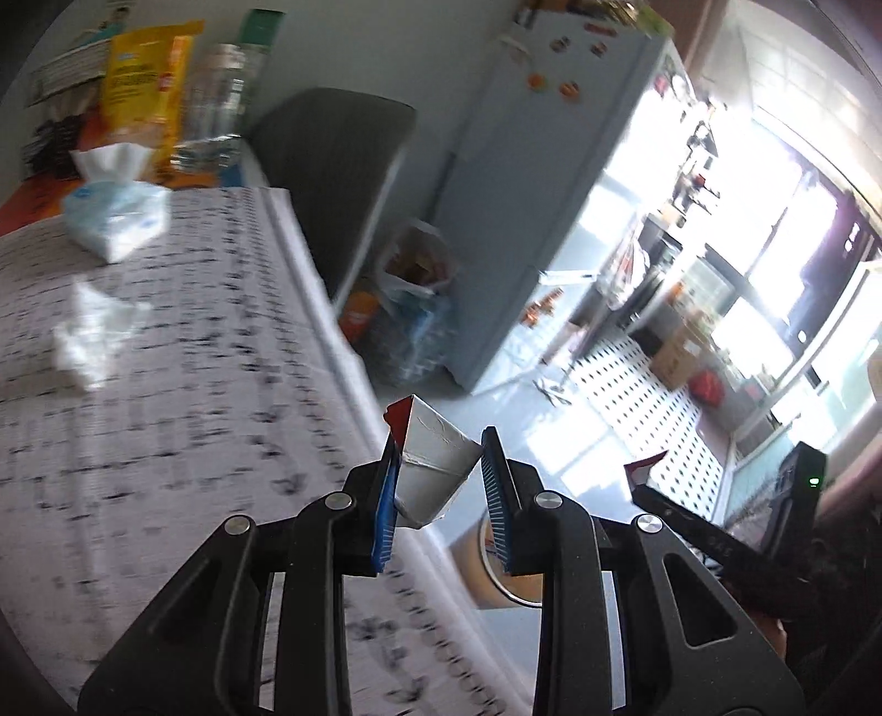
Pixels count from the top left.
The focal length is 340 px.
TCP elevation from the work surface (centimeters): 8
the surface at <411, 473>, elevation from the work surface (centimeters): 9
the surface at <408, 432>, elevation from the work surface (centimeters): 9
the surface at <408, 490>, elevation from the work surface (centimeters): 8
